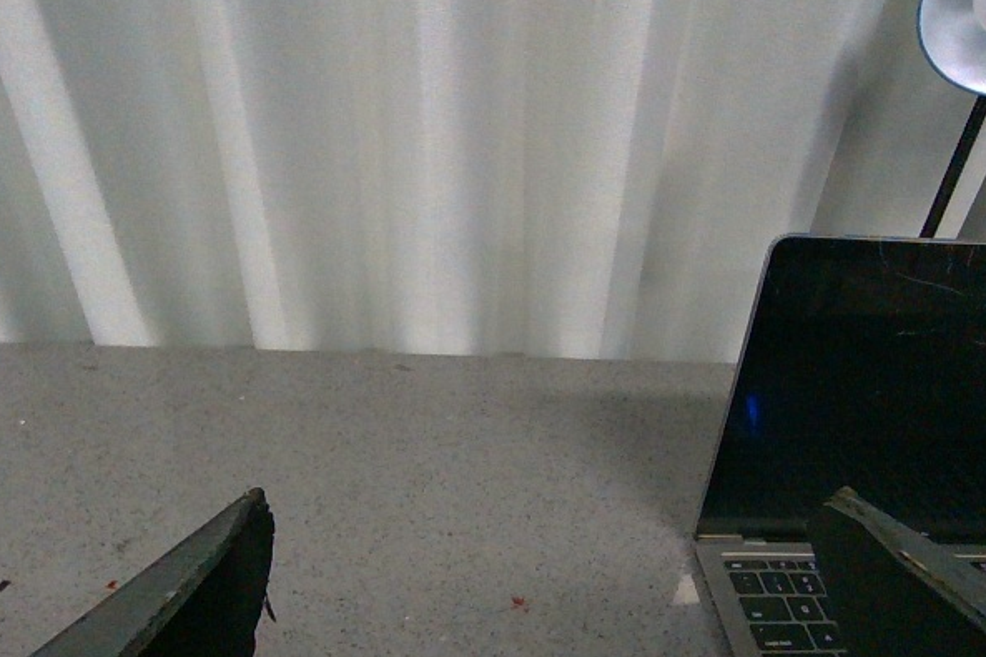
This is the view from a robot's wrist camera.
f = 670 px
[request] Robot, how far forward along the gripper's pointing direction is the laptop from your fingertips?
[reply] about 243 millimetres
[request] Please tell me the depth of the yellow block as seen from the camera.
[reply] I'd need a view that shows the yellow block, and this one doesn't.
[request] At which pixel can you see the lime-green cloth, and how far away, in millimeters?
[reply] This image doesn't seem to have a lime-green cloth in it.
